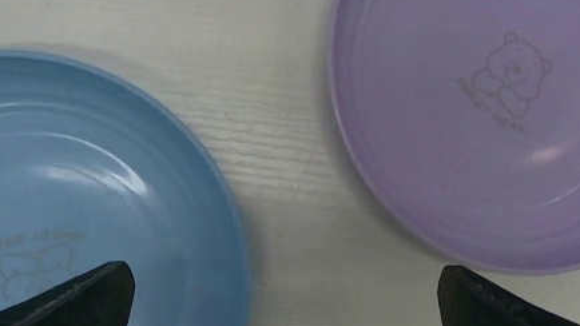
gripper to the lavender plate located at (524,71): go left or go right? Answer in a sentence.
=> The answer is right.
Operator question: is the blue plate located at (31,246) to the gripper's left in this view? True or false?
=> True
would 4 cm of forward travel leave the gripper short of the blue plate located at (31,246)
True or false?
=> True
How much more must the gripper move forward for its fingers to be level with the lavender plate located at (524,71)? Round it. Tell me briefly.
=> 14 cm ahead.
